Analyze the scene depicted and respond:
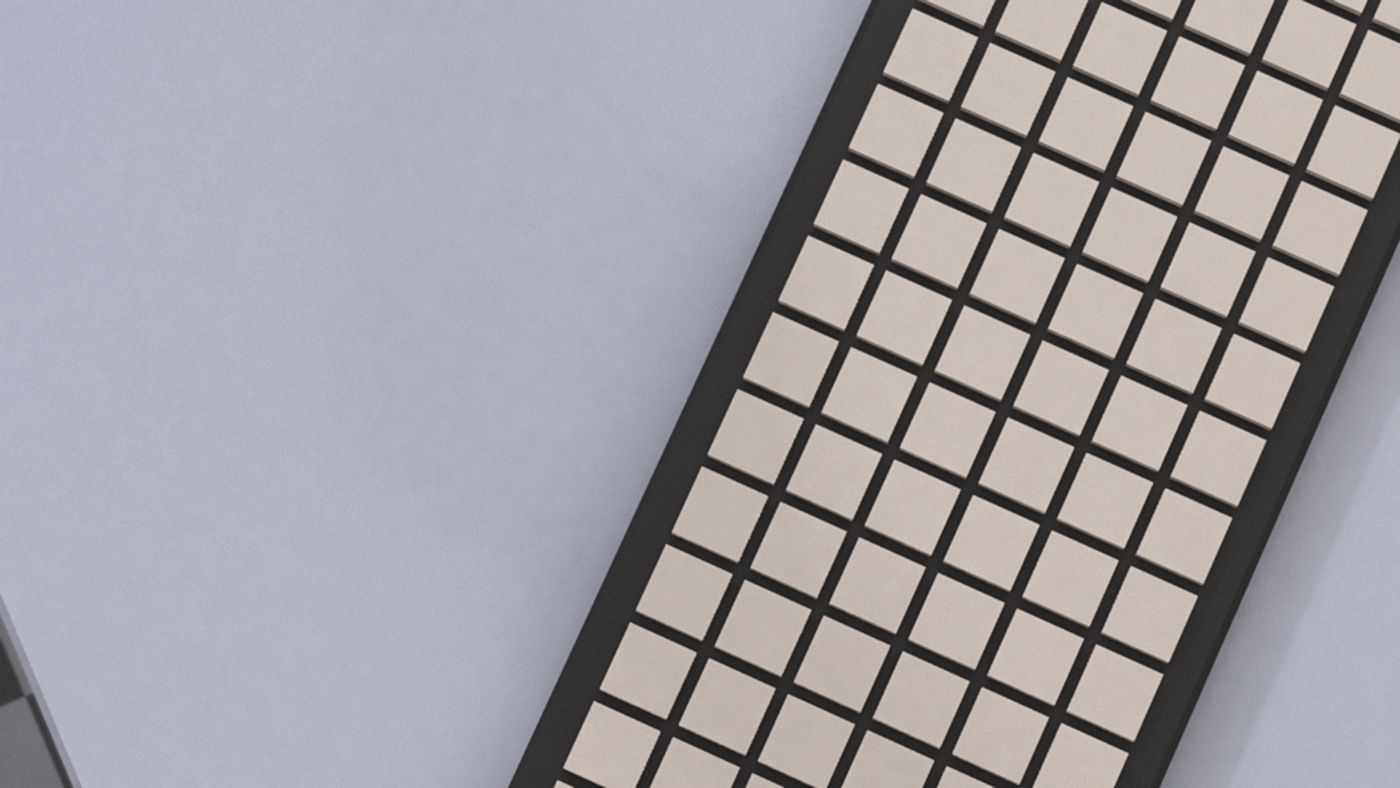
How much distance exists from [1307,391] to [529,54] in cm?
19.1

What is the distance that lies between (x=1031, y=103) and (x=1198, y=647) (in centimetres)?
12.7

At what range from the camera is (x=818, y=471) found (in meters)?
1.018

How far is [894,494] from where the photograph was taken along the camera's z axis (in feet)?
3.338

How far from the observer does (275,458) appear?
1.035 m

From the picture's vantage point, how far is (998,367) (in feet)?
3.354

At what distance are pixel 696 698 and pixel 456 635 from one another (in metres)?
0.058

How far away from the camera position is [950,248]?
1.026 metres

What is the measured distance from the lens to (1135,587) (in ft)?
3.329

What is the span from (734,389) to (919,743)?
88 millimetres

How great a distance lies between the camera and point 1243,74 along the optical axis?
1.036 meters

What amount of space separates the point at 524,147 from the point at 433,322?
1.78 inches

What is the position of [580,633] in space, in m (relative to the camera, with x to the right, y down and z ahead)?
(-0.026, 0.053, 1.017)

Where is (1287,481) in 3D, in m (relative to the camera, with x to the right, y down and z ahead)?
(0.130, 0.019, 1.022)

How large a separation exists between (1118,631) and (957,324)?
0.251 feet

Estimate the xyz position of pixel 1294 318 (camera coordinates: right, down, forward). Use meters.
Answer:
(0.132, -0.017, 1.024)

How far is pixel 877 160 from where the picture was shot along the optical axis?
1030 millimetres

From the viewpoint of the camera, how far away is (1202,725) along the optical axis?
102.7cm
